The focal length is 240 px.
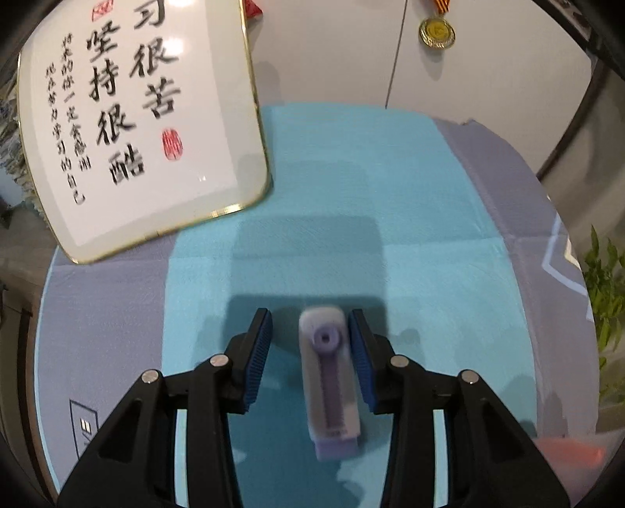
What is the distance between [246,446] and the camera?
0.298 ft

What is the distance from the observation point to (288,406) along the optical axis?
0.103 metres

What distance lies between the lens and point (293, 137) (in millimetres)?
201

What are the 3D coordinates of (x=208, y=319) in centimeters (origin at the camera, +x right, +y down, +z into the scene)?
(-6.0, 3.7, 12.3)

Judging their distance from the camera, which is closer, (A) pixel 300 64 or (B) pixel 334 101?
(A) pixel 300 64

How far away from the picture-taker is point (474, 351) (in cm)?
11.6

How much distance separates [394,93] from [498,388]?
1.565 ft

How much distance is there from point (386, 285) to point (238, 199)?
0.357ft

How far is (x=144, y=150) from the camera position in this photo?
0.363ft

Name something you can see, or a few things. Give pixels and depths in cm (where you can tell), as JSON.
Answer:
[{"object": "medal", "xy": [437, 33]}, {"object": "teal cloth", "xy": [351, 187], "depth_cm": 17.2}, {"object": "gold-framed calligraphy board", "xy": [136, 117], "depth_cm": 9.7}]

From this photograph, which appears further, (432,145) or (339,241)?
(432,145)

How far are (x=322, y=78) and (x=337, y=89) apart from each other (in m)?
0.036

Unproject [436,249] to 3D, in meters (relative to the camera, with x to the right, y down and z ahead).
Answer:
(0.084, -0.004, 0.149)

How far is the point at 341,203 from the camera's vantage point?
0.164 metres

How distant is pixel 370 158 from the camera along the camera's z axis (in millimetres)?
190

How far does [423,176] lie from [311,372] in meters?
0.176

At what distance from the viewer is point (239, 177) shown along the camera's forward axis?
14.3 centimetres
